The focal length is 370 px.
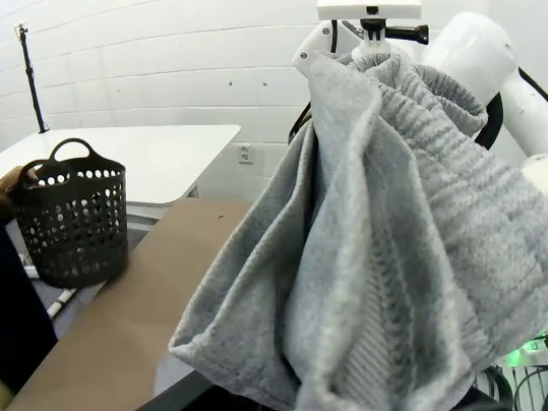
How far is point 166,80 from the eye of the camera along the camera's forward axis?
5.619 feet

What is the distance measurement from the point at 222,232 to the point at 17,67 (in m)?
2.13

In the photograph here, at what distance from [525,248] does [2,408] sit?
2.092 ft

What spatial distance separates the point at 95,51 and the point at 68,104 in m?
0.41

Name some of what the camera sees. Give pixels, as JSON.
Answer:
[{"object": "pants", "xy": [393, 254]}, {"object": "black mesh basket", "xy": [71, 215]}]

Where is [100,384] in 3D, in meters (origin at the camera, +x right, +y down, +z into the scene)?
(-0.249, 0.261, 0.449)

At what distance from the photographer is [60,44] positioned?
171.7 centimetres

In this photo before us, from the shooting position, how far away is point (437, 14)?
131.0 cm

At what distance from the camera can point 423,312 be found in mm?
69

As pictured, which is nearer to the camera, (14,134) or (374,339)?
(374,339)

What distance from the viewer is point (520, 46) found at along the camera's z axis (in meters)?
1.26

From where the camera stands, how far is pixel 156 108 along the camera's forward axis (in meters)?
1.80

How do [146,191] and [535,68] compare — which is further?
[535,68]

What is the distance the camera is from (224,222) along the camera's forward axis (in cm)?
79.2

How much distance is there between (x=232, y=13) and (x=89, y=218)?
4.253ft

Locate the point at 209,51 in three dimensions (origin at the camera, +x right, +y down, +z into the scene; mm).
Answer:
(-296, -720, 1599)

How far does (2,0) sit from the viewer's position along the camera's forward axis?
1621mm

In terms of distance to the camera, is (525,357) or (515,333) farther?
(525,357)
